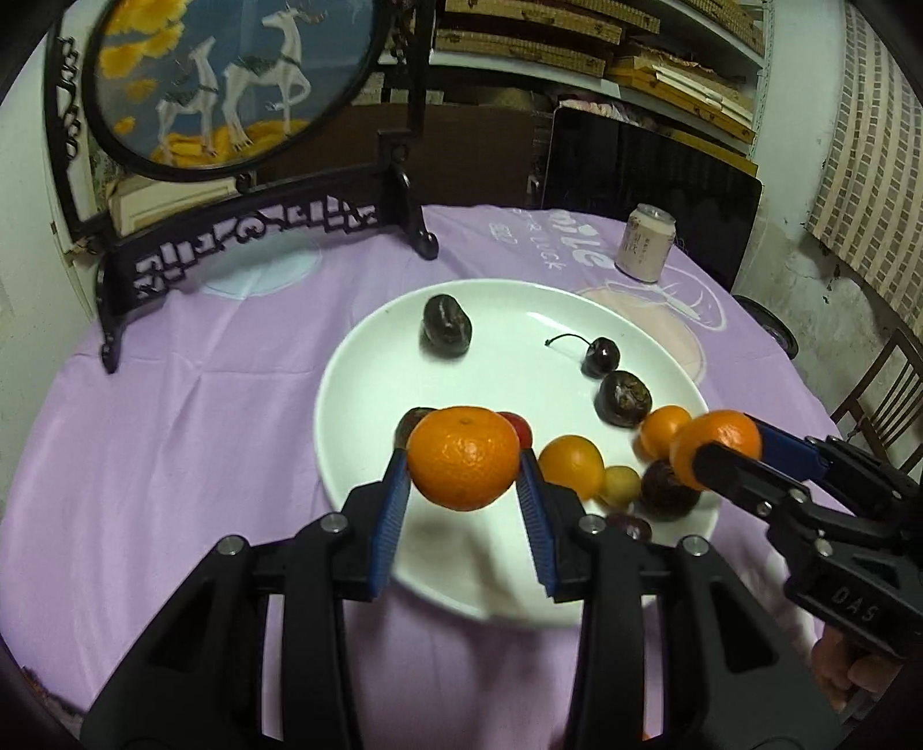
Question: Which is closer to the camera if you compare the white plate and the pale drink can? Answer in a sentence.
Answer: The nearer one is the white plate.

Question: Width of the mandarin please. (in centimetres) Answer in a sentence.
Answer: I'd estimate 4 centimeters.

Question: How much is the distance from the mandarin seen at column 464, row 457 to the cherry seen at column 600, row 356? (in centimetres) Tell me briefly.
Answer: Around 18 centimeters, point to point.

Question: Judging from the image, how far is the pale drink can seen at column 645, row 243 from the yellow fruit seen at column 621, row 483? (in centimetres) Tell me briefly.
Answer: Straight line: 33 centimeters.

